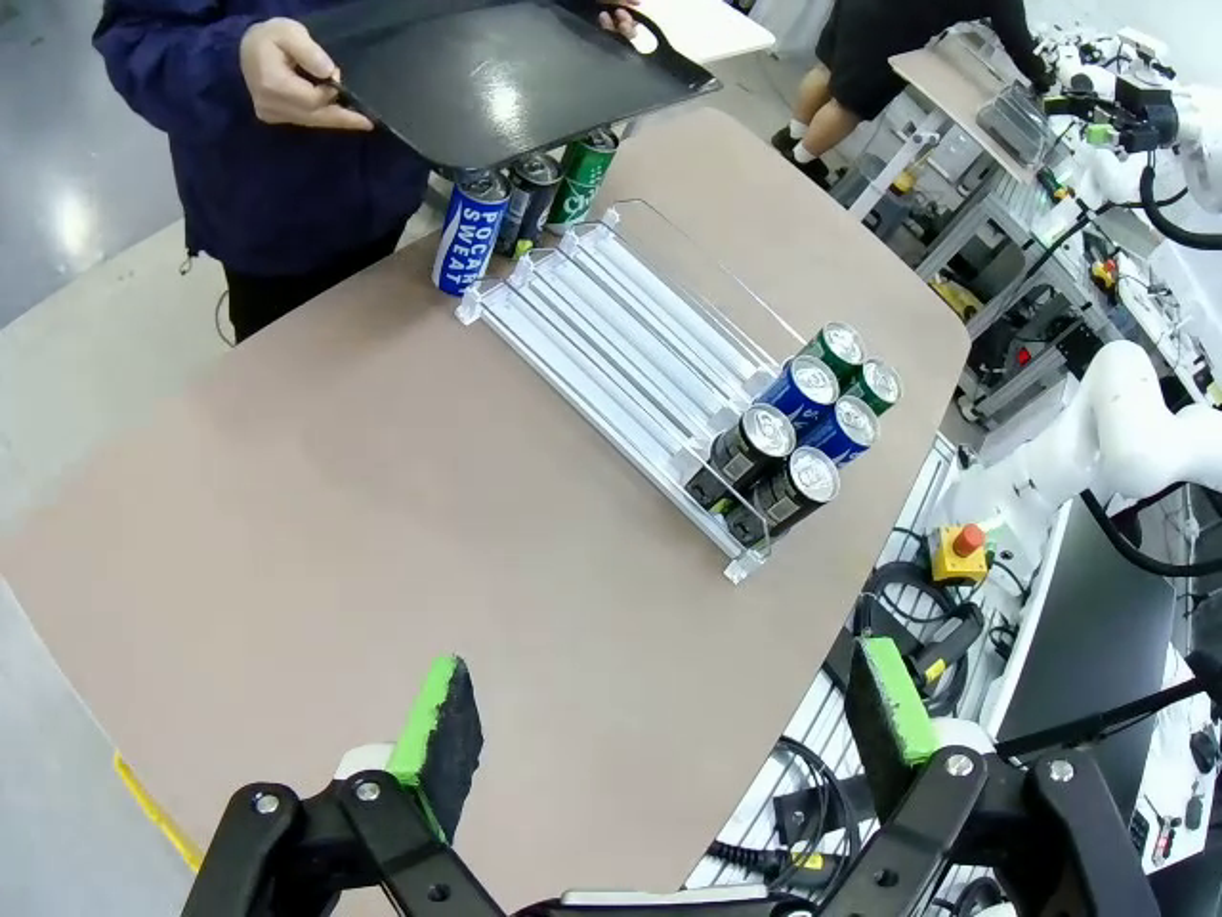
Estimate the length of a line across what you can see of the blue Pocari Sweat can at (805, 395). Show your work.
Actual size ~ 5.3 cm
Edge pixels: (781, 374), (826, 413)
Size in pixels = sqrt((826 - 781)**2 + (413 - 374)**2) = 60 px
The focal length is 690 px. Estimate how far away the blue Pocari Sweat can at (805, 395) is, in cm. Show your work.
Depth = focal length * actual size / size in pixels = 690 * 5.3 / 60 = 61.0 cm
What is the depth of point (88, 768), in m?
1.016
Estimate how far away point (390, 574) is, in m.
0.526
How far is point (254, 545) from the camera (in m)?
0.492
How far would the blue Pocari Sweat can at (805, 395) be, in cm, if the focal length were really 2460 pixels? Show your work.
Depth = focal length * actual size / size in pixels = 2460 * 5.3 / 60 = 217.3 cm
